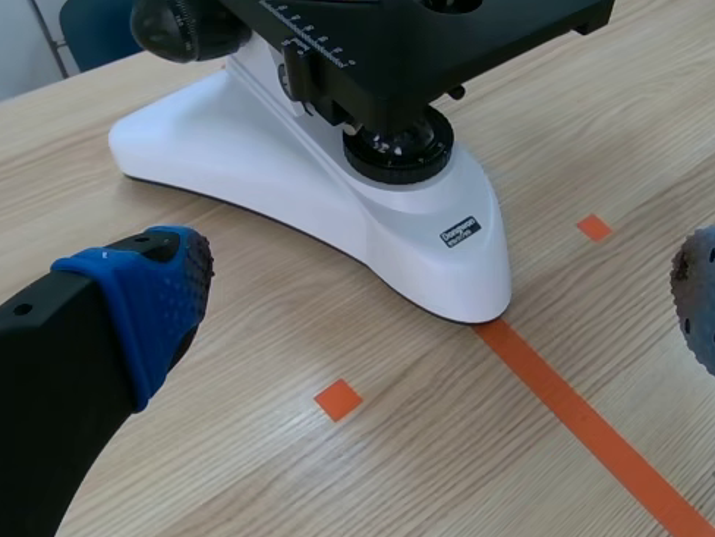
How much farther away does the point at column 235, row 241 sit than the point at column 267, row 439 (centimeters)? approx. 8.3 cm
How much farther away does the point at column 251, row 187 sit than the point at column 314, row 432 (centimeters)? approx. 5.3 cm
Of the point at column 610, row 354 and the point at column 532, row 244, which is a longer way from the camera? the point at column 532, row 244
